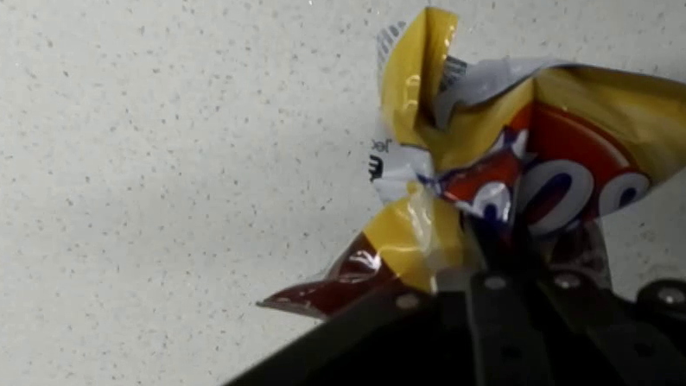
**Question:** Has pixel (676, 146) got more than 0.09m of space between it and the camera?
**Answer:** Yep

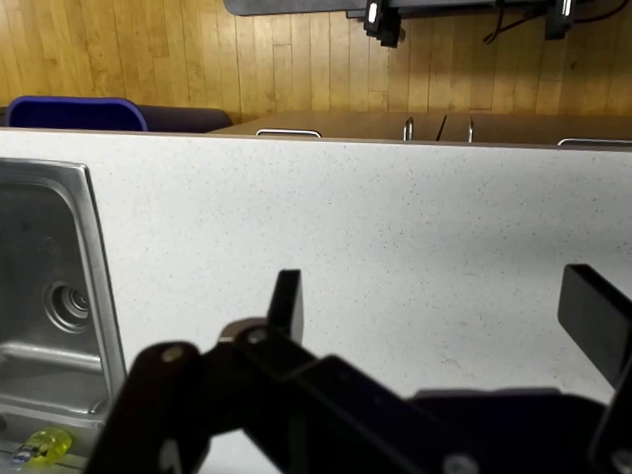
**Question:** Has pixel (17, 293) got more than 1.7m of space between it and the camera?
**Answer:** Nope

